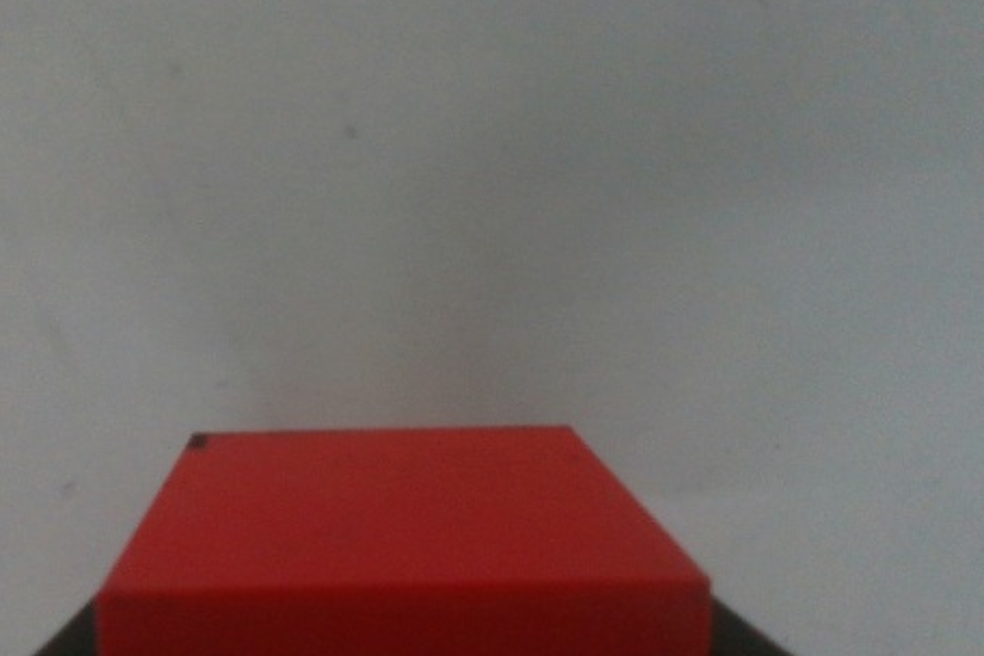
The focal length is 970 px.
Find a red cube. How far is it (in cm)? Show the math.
Pixel: (402, 594)
Edge pixels: (98, 596), (708, 596)
Apparent size = 708 - 98 = 610 px
Physical size ≈ 5.8 cm
Distance from the camera = focal length · physical size / apparent size = 970 · 5.8 / 610 = 9.2 cm
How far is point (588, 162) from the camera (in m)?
0.162
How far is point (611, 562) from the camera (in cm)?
10.0
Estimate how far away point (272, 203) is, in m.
0.159
